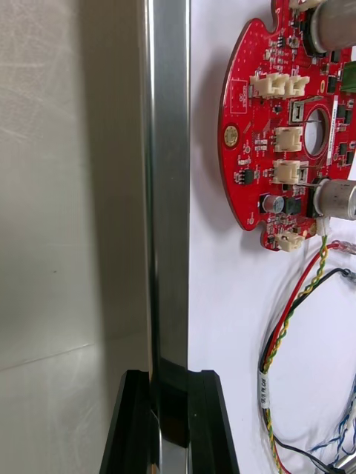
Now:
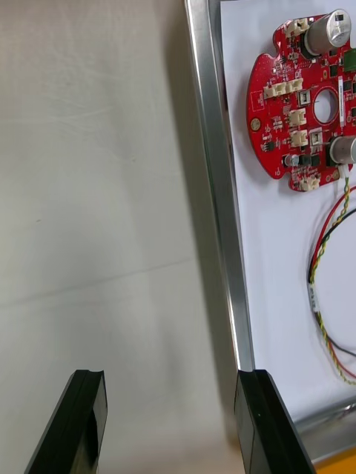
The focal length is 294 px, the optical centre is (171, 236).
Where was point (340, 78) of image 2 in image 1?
[336, 98]
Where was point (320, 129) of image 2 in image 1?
[307, 163]
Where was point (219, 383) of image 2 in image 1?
out of view
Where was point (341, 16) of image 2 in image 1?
out of view
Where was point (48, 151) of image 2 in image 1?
out of view
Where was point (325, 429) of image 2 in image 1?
out of view
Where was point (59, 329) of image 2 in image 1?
out of view
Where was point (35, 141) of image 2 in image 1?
out of view
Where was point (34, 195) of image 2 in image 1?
out of view
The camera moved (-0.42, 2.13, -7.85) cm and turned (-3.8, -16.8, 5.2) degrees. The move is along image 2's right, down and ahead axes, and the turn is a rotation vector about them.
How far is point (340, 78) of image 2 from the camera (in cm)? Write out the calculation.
Match in image 1: (336, 98)
Lens distortion: small
Corrected for the turn = (336, 98) rotated by (3.8, 16.8, -5.2) degrees = (468, 10)
Disparity in x = 468 - 340 = 128 px
Pixels from centre = 468 - 171 = 297 px
Depth = (focal length × move right - pixels from centre × move ahead) / disparity = (294 × (-0.42) - 297 × (-7.85)) / 128 = (-123.48 - (-2331.45)) / 128 = 2207.97 / 128 = 17.2 cm
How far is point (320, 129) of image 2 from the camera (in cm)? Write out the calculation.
Match in image 1: (307, 163)
Lens distortion: small
Corrected for the turn = (307, 163) rotated by (3.8, 16.8, -5.2) degrees = (427, 104)
Disparity in x = 427 - 320 = 107 px
Pixels from centre = 427 - 171 = 256 px
Depth = (focal length × move right - pixels from centre × move ahead) / disparity = (294 × (-0.42) - 256 × (-7.85)) / 107 = (-123.48 - (-2009.6)) / 107 = 1886.12 / 107 = 17.6 cm
